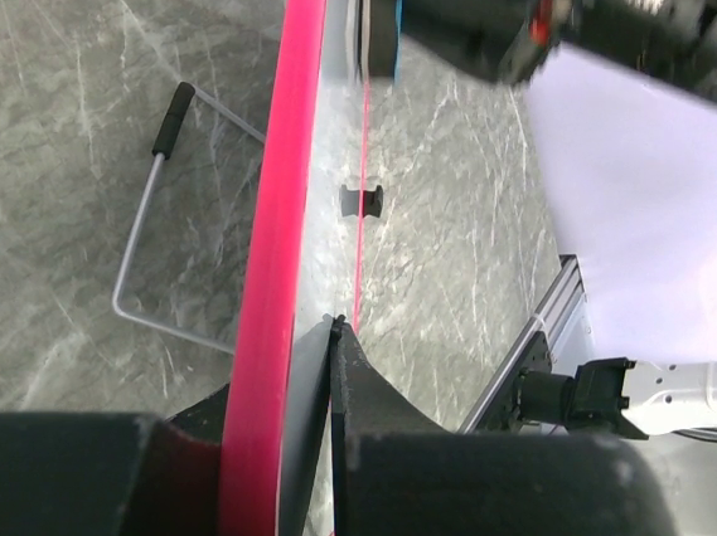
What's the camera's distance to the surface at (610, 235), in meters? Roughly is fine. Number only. 0.77
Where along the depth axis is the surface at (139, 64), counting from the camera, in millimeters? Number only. 282
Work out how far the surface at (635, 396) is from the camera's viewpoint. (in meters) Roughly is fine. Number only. 0.51
